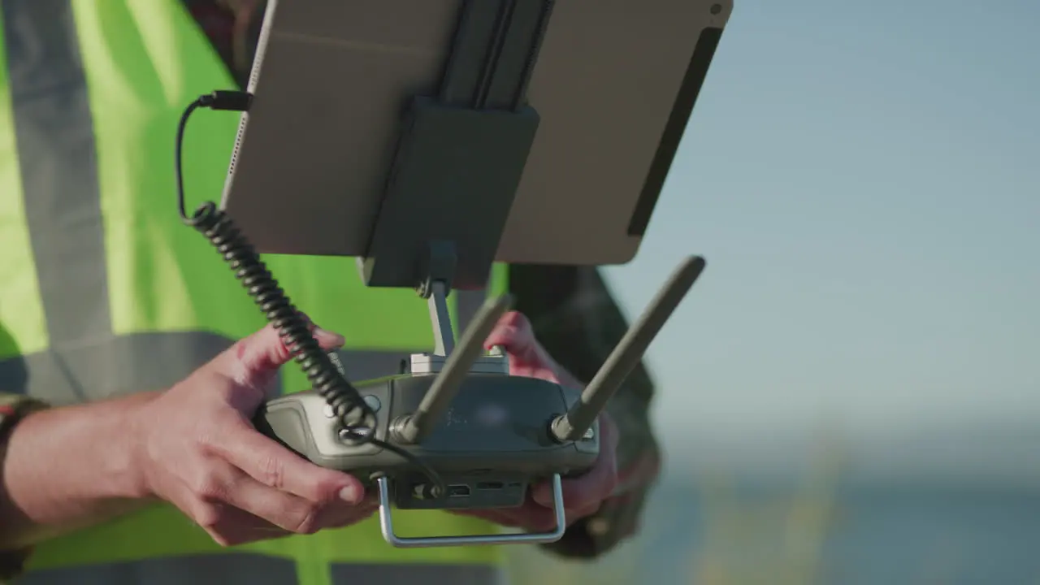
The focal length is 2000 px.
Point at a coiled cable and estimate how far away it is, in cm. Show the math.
Pixel: (277, 300)
Endpoints: (177, 128), (442, 491)
Apparent size = sqrt((442 - 177)^2 + (491 - 128)^2) = 449 px
Actual size ≈ 21.2 cm
Distance = focal length * actual size / apparent size = 2000 * 21.2 / 449 = 94.4 cm
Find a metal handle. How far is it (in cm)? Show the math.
Pixel: (476, 536)
Endpoints: (381, 526), (565, 526)
Apparent size = 565 - 381 = 184 px
Actual size ≈ 8.6 cm
Distance = focal length * actual size / apparent size = 2000 * 8.6 / 184 = 93.5 cm
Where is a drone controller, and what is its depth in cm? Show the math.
Pixel: (468, 422)
Endpoints: (315, 463), (699, 273)
Apparent size = sqrt((699 - 315)^2 + (463 - 273)^2) = 428 px
Actual size ≈ 19.7 cm
Distance = focal length * actual size / apparent size = 2000 * 19.7 / 428 = 92.1 cm
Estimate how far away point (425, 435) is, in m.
0.890
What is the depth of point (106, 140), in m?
1.367
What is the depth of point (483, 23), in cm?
95.4
